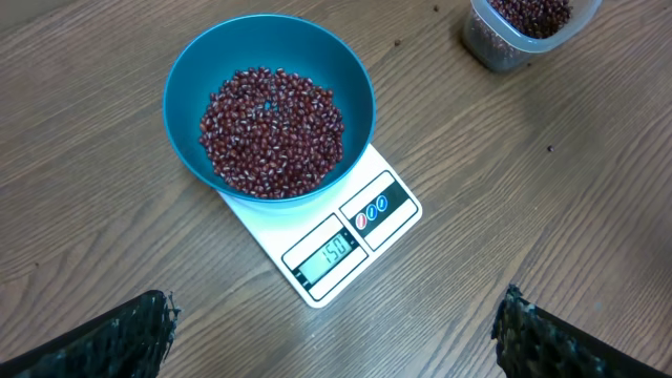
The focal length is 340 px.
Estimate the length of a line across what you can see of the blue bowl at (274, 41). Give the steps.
Physical size: about 16.7 cm
Edge pixels: (163, 108), (375, 108)
Size in the image = 375 - 163 = 212 px
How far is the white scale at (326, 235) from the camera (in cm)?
34.2
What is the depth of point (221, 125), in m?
0.31
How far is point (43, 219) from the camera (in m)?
0.32
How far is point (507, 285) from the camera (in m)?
0.36
